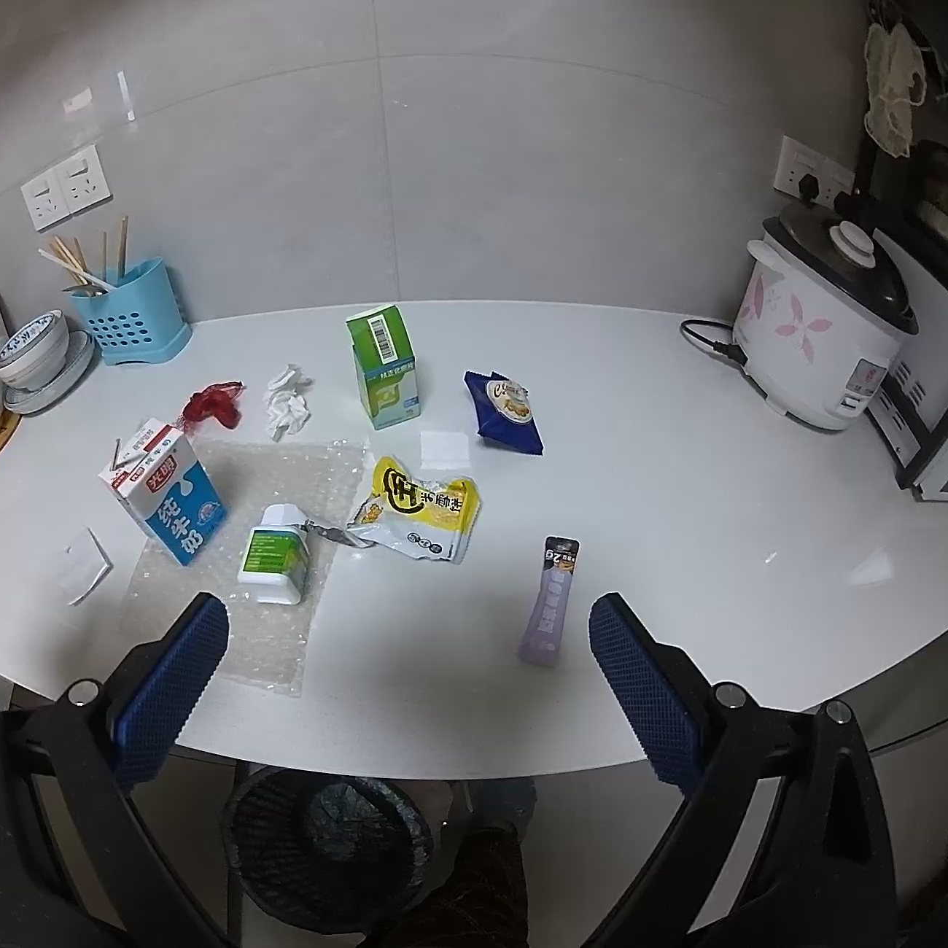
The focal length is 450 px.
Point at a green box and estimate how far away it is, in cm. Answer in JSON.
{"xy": [388, 369], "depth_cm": 38.3}
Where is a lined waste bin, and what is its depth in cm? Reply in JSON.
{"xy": [329, 839], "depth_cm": 61.5}
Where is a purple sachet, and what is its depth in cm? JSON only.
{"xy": [550, 600], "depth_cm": 31.1}
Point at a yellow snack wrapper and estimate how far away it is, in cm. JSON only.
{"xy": [421, 511], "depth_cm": 35.8}
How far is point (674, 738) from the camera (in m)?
0.062
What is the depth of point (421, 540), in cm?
34.4
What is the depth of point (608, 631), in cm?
9.8
